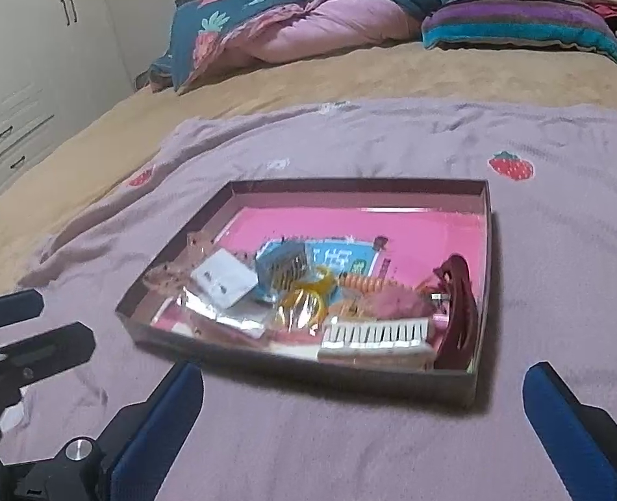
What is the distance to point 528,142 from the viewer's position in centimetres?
46.2

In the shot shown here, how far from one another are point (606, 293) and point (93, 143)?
1324 mm

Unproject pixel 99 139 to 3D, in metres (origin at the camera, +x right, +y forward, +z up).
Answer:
(-0.683, 1.128, 0.352)

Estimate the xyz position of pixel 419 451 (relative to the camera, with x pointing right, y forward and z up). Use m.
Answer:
(0.064, 0.211, -0.121)

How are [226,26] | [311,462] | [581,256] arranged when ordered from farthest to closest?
[226,26] > [581,256] > [311,462]

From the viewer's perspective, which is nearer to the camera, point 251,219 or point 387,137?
point 251,219

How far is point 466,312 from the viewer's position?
26.9 cm

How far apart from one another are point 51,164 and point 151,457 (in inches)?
53.39

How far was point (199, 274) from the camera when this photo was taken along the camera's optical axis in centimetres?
34.6

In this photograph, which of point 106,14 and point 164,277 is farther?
point 106,14

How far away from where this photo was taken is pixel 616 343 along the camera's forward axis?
21.3cm

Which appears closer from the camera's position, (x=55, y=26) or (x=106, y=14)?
(x=55, y=26)

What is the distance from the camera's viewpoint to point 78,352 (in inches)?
5.89

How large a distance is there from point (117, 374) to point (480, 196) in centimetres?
38.5

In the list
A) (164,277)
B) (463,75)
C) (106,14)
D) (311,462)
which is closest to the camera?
(311,462)

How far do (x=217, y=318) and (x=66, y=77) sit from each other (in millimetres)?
2670

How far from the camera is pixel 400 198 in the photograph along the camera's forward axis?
15.97 inches

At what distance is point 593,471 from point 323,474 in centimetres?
18.8

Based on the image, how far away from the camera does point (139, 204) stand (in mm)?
538

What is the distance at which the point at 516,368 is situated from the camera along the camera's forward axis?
230mm

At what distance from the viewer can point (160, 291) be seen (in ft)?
1.164

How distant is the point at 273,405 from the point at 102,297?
0.272 meters

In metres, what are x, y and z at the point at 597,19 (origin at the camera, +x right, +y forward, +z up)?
(0.843, 0.815, 0.720)
